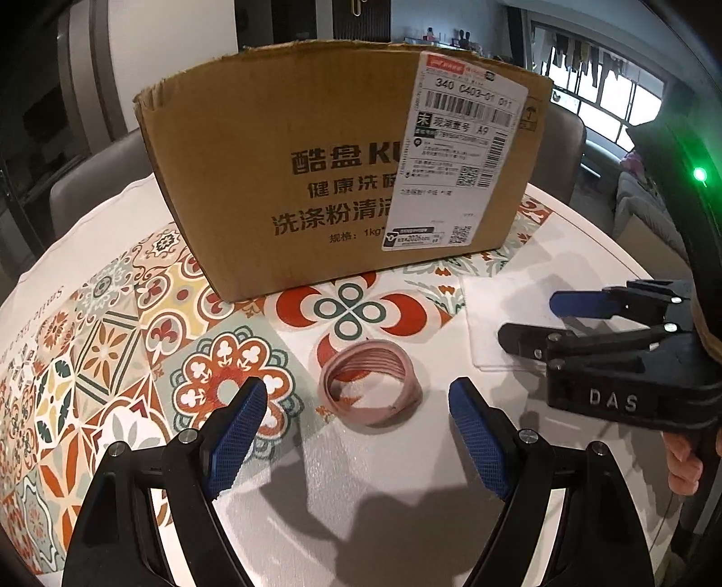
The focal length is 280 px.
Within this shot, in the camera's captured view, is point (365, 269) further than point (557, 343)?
Yes

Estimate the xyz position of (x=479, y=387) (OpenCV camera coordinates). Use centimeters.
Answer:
(6.7, 4.4, 13.8)

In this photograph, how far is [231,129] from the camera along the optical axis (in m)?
0.091

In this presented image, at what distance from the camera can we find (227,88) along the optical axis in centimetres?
7.5

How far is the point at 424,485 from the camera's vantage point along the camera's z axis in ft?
0.355

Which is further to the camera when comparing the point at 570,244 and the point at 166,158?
the point at 570,244

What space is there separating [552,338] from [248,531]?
0.168 m

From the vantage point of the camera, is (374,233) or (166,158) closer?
(166,158)

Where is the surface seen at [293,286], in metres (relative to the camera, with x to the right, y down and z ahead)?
(-0.042, -0.014, 0.178)

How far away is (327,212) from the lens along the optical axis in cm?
14.0

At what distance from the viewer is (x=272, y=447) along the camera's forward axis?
120mm

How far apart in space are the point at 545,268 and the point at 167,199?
0.272m

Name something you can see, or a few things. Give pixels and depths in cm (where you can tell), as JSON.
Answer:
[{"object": "patterned mat", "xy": [104, 343]}, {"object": "pink coiled band", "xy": [371, 389]}, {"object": "cardboard box", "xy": [316, 172], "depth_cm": 12.0}]

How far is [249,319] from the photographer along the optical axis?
169mm

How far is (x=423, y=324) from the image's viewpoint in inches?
6.49

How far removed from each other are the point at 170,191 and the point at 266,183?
1.91 inches

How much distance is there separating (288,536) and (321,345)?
106 mm

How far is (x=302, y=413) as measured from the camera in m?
0.132
